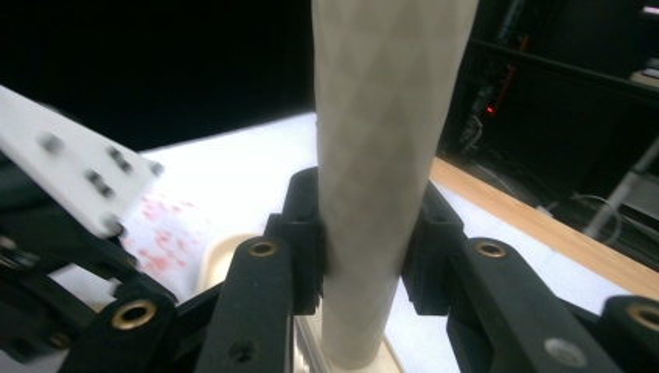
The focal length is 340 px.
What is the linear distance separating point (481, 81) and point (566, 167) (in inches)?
22.56

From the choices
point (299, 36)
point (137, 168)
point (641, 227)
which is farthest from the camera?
point (641, 227)

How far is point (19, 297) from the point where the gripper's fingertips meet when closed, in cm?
14.9

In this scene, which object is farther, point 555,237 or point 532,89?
point 532,89

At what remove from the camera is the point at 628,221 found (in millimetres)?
1589

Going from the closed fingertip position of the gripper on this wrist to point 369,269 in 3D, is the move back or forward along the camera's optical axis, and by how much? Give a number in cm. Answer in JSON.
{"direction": "back", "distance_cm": 3.0}

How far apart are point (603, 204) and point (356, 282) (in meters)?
1.730

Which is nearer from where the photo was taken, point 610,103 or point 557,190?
point 610,103

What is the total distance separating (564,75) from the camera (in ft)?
2.959

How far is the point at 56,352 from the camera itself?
6.03 inches

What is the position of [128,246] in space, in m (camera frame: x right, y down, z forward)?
(-0.172, 0.052, 0.288)

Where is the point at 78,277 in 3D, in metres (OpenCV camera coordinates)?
(-0.192, 0.070, 0.257)

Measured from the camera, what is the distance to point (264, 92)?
130.3cm

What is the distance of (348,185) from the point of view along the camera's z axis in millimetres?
68

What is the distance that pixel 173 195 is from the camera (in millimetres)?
353

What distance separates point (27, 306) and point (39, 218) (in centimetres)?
4.3

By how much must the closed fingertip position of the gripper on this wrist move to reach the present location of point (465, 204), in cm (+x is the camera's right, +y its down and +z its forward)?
(15.5, 1.5, 29.3)

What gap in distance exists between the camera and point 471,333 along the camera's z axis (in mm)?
69

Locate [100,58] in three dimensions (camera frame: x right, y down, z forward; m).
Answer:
(-0.570, -0.319, 0.836)

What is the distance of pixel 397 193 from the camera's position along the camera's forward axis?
0.068 meters

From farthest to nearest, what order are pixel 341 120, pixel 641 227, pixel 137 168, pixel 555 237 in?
pixel 641 227 > pixel 555 237 > pixel 137 168 > pixel 341 120

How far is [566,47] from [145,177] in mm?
1889

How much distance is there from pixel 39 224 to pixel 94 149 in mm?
36

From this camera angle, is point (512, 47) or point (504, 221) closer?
point (504, 221)

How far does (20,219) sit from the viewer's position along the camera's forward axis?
0.432 ft

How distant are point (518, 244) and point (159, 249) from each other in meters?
0.353

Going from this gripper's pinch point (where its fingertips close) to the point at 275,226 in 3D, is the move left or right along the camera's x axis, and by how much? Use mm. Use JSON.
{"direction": "left", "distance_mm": 22}
